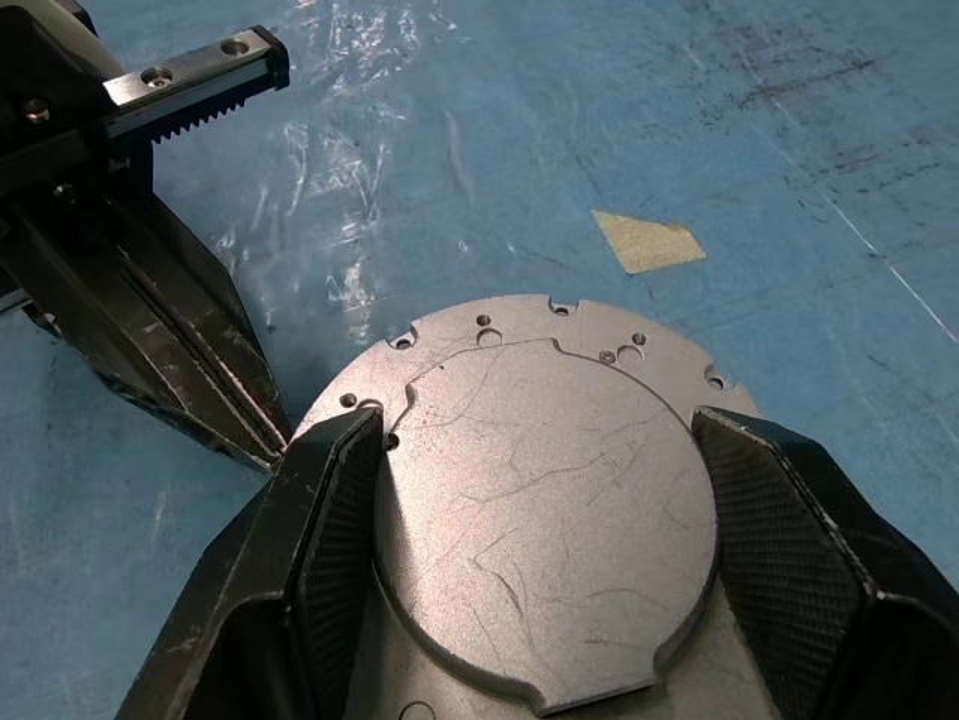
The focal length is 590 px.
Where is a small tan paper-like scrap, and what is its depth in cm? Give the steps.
Location: (645, 246)
Opposite edges: (607, 241), (703, 258)
Size in pixels = sqrt((703 - 607)**2 + (258 - 241)**2) = 97 px
Actual size ~ 2.9 cm
Distance = focal length * actual size / size in pixels = 590 * 2.9 / 97 = 17.6 cm
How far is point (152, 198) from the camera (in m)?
0.126
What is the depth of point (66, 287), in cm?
11.1
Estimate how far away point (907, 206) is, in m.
0.178
